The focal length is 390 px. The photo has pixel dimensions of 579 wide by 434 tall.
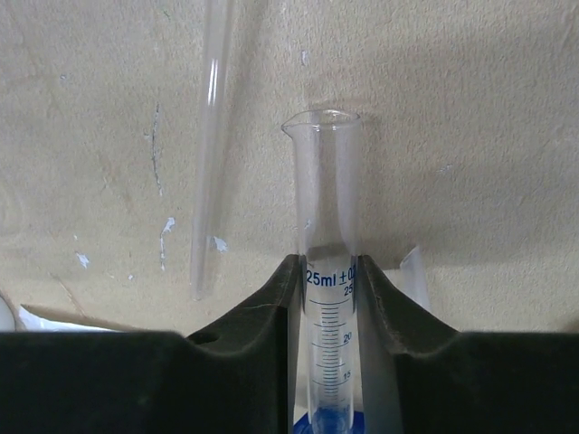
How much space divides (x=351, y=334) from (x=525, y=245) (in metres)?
0.069

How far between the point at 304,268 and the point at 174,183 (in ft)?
0.193

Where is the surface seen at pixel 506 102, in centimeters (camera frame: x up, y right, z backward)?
(3.3, 6.2, -10.6)

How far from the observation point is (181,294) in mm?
186

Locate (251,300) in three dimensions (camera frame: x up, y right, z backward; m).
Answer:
(-0.021, -0.009, -0.101)

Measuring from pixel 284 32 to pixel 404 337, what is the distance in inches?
3.51

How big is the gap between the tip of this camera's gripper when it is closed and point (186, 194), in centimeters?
6.0

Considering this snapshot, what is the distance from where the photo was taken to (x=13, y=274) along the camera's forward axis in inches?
8.19

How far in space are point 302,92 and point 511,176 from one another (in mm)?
70

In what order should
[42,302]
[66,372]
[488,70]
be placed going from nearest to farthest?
1. [66,372]
2. [488,70]
3. [42,302]

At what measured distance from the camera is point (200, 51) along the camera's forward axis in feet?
0.403

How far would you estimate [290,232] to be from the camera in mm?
151

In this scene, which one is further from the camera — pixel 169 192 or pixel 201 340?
pixel 169 192

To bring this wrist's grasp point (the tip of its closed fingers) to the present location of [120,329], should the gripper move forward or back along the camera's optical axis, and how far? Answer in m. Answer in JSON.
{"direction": "forward", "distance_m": 0.063}

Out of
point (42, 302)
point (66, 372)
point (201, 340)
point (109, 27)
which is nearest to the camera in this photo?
point (66, 372)

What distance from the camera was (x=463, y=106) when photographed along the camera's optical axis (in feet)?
0.361

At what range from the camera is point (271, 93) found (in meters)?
0.124

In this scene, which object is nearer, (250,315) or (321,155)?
(250,315)

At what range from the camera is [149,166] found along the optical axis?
0.496 ft

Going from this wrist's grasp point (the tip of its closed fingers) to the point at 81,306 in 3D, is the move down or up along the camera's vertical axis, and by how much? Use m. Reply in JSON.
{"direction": "down", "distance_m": 0.028}

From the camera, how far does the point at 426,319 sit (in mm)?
83

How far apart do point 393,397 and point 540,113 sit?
92 millimetres

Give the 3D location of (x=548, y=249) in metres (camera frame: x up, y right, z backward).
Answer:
(-0.011, 0.090, -0.126)

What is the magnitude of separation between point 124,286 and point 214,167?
0.281ft

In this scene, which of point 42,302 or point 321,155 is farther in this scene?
point 42,302

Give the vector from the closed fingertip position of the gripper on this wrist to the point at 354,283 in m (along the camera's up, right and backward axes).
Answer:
(-0.006, 0.008, 0.010)

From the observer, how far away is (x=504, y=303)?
0.142m
